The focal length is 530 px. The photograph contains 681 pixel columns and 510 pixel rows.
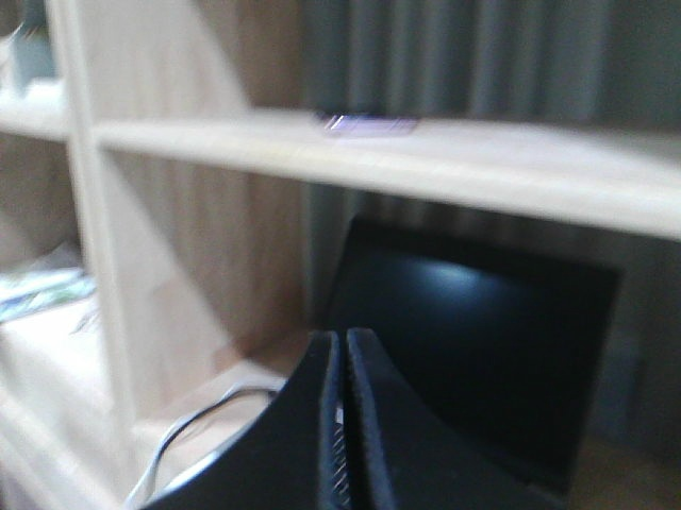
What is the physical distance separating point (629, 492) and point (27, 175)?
109.4 centimetres

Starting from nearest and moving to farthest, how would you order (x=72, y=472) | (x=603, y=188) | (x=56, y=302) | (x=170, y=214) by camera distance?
1. (x=603, y=188)
2. (x=170, y=214)
3. (x=72, y=472)
4. (x=56, y=302)

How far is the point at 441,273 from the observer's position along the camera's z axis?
584 mm

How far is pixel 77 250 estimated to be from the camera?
111.0 centimetres

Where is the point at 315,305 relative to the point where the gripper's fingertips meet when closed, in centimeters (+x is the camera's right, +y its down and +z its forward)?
(-4.0, 8.2, 72.9)

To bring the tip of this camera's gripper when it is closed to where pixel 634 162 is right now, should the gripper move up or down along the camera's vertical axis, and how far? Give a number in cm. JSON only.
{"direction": "up", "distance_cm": 7.1}

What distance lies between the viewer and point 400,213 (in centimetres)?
74.8

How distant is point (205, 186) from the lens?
2.061 ft

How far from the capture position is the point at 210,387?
67.8 cm

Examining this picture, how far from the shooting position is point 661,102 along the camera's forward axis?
1.710ft

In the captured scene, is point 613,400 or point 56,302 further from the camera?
point 56,302

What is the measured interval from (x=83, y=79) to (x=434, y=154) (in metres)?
0.355

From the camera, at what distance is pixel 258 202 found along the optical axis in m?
0.702

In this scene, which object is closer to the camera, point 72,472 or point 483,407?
point 483,407

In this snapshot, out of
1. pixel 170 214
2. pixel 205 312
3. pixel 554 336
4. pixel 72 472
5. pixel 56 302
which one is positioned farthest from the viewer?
pixel 56 302

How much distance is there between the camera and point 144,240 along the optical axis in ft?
1.896

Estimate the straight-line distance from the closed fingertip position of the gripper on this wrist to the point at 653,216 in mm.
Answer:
183

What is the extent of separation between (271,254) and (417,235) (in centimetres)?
23.1

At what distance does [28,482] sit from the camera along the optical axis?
0.986 meters

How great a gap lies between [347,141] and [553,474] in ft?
1.199

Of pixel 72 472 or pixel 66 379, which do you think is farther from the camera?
pixel 72 472

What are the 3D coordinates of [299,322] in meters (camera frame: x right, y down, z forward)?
(-0.064, 0.135, 0.822)

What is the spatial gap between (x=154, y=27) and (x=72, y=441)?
1.929 feet

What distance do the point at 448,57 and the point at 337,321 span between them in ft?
1.150

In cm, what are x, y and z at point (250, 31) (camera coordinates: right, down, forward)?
(-10.8, -24.6, 63.5)

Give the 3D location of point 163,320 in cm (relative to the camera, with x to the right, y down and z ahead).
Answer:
(-20.6, 9.8, 61.6)

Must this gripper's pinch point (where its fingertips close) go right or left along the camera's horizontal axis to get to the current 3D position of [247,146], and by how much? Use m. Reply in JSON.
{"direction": "left", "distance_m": 0.068}
